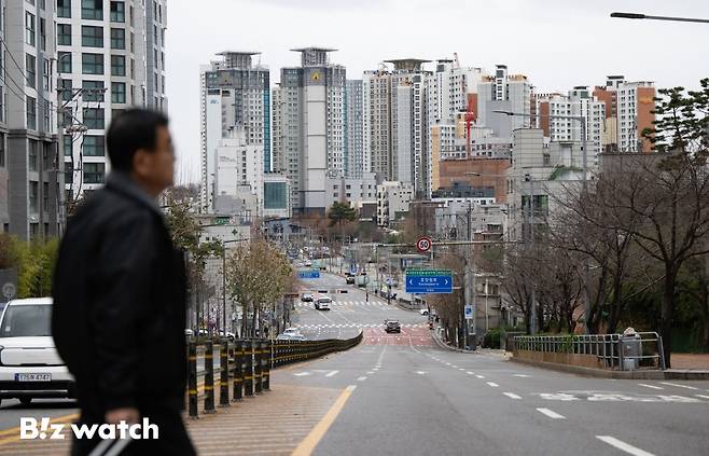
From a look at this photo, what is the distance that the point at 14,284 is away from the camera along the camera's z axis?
44344 millimetres

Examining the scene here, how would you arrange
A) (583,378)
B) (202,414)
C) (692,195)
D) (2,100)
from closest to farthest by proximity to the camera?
(202,414), (583,378), (692,195), (2,100)

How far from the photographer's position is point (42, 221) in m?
67.4

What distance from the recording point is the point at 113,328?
14.8 feet

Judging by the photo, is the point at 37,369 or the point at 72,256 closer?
the point at 72,256

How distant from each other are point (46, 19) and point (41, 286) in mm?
19902

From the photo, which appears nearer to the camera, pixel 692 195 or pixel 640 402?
pixel 640 402

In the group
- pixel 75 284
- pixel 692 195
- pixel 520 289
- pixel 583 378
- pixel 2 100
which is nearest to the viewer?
pixel 75 284

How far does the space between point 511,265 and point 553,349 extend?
1912 centimetres

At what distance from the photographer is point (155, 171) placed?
4.93 m

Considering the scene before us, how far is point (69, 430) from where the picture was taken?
1439 centimetres

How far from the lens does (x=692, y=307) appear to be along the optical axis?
2452 inches

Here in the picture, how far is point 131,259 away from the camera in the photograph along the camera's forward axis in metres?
4.57

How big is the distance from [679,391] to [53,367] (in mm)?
12364

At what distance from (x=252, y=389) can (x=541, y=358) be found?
1259 inches

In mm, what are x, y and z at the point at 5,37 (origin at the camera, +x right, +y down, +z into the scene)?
(-18122, -9915, 64562)

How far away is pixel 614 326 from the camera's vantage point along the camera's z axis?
46.9m

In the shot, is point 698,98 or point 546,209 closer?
point 698,98

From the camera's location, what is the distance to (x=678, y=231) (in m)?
46.6

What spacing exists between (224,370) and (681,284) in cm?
4505

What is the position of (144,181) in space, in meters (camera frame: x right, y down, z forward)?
(-0.83, -0.18, 4.95)

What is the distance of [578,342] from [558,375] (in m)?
6.49

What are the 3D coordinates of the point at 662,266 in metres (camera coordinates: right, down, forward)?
(14.05, 1.77, 56.72)
